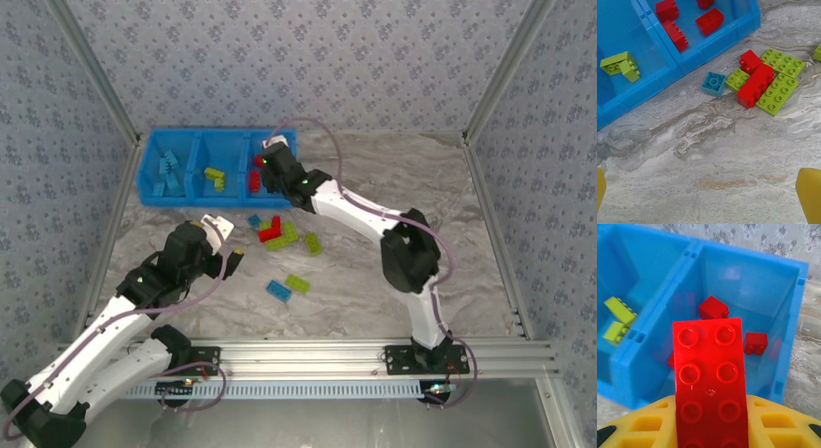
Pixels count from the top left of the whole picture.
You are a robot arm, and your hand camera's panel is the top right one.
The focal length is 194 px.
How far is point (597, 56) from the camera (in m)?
0.414
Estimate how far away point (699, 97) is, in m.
0.331
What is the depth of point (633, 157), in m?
0.322
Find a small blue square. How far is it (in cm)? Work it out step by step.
Location: (713, 83)
Opposite edges: (710, 95), (717, 73)
Size in the image = √((717 − 710)² + (95 − 73)²) = 23 px
Actual size ≈ 3.7 cm
Depth = focal length × actual size / size in the image = 194 × 3.7 / 23 = 31.2 cm
